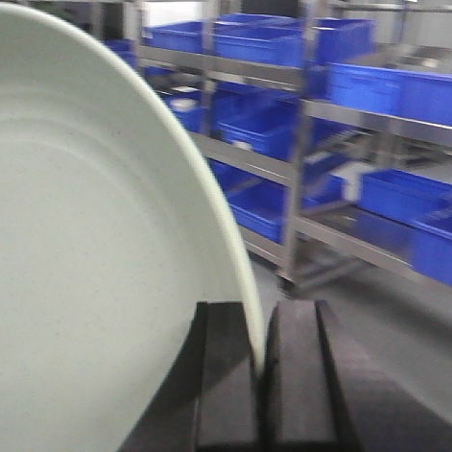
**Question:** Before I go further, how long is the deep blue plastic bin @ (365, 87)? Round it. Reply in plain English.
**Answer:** 0.3 metres end to end.

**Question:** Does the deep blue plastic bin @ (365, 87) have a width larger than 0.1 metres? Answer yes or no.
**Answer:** yes

